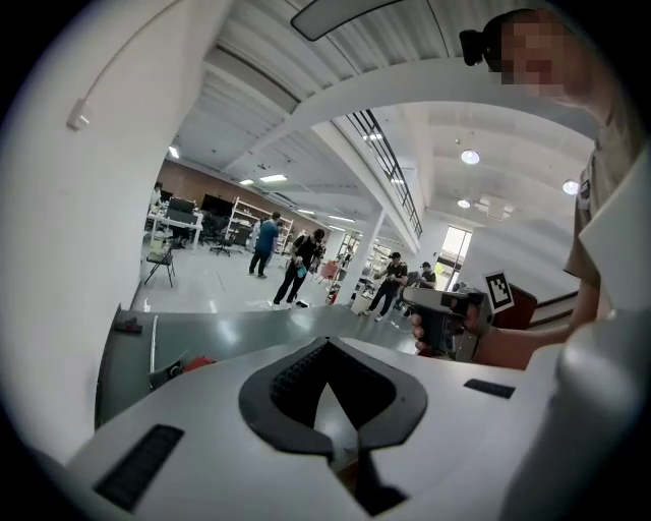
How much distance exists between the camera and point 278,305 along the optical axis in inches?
113.95

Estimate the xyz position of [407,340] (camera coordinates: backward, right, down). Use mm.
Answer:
(-2779, 1708, 1616)

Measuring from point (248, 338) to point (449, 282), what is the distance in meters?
8.20

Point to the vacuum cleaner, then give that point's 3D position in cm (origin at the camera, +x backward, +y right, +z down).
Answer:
[198, 361], at (-58.4, -65.3, 51.6)

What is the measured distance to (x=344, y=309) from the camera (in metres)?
3.27

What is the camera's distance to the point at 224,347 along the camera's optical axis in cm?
116.5

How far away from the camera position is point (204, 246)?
4.44 metres

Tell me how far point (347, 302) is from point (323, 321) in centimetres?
123.5

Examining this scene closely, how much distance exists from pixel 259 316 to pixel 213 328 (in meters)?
0.64

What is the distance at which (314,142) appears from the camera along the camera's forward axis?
1.73 meters

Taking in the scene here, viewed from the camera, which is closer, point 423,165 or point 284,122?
point 284,122

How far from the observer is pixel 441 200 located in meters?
6.36

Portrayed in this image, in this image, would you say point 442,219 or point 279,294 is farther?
point 442,219

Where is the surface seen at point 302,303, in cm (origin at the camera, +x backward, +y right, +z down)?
(-281.4, -41.6, 77.3)

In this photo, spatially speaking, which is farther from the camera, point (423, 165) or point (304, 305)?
point (423, 165)

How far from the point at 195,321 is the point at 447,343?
1.93m

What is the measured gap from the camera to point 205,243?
15.631 feet

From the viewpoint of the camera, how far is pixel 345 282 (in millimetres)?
3565
